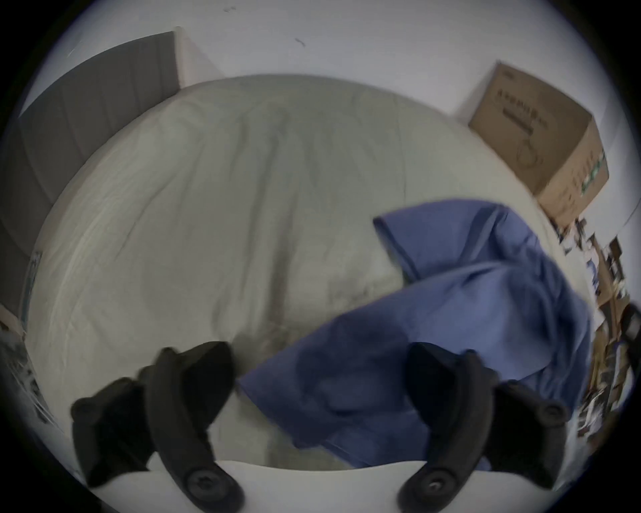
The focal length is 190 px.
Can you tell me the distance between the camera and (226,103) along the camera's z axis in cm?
23.3

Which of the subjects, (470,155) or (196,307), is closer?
(196,307)

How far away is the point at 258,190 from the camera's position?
0.446 feet

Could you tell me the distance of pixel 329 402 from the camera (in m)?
0.076

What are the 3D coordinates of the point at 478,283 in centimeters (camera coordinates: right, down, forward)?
(11.6, 1.9, 10.8)

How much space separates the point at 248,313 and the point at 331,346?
47 millimetres

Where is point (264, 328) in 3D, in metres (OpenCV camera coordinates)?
(-0.030, 0.037, 0.092)

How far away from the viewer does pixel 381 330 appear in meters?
0.091

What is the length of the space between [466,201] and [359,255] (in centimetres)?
14.5

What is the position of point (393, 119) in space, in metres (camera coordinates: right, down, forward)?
(0.125, -0.236, 0.254)

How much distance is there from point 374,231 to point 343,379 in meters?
0.097

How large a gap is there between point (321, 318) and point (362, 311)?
22 mm

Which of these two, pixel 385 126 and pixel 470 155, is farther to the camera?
pixel 470 155

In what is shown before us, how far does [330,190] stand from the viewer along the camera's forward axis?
0.471 feet

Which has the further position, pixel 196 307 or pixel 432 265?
pixel 432 265

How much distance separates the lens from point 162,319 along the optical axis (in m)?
0.084

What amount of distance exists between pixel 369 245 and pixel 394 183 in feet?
0.263

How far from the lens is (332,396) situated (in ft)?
0.255

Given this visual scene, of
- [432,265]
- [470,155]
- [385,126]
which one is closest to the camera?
[432,265]

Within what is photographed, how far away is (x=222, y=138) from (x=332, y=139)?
125 mm

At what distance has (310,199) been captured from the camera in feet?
0.449

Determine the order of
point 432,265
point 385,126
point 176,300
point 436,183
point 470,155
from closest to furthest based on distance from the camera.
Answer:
1. point 176,300
2. point 432,265
3. point 436,183
4. point 385,126
5. point 470,155

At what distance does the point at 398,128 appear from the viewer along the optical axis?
235 mm
